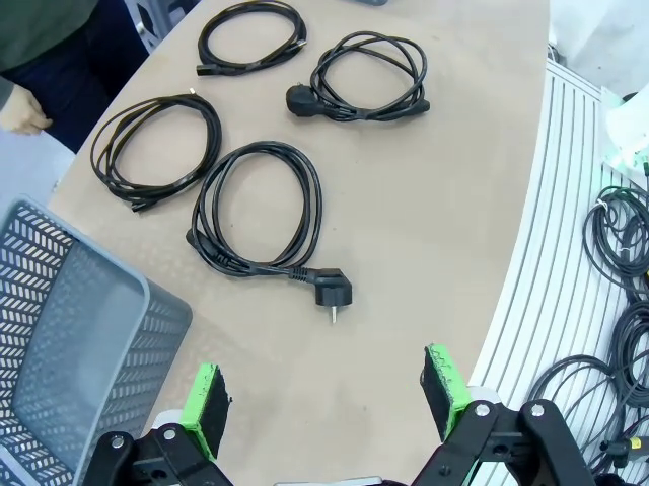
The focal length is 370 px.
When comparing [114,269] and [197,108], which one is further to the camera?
[197,108]

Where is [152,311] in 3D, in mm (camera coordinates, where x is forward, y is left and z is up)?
(273, 139, -52)

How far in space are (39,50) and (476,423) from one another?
2.624 ft

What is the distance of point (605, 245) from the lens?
0.534 meters

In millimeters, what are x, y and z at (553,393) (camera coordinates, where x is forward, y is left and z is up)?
(484, -376, -240)

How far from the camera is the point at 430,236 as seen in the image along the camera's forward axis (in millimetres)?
406

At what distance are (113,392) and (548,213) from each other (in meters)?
0.679

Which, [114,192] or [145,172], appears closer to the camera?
[114,192]

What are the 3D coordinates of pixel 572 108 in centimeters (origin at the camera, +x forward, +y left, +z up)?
(62.5, -54.0, 30.0)

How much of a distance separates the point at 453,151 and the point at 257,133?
0.250m

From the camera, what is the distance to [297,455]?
0.345 metres

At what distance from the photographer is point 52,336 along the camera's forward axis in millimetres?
371

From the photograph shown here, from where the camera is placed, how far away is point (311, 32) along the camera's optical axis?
0.490m

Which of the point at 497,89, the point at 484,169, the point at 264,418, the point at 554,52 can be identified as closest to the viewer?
the point at 264,418

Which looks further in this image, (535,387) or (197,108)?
(535,387)

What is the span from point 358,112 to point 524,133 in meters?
0.241

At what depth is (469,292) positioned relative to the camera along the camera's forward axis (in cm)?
38.9

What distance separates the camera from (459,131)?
44.3cm

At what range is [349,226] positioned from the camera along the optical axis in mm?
410

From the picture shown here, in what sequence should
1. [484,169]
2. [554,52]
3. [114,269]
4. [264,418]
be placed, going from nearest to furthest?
[264,418] < [114,269] < [484,169] < [554,52]

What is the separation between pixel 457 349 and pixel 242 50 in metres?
0.498

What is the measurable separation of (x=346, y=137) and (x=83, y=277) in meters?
0.376

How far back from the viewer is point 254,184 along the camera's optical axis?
0.423m
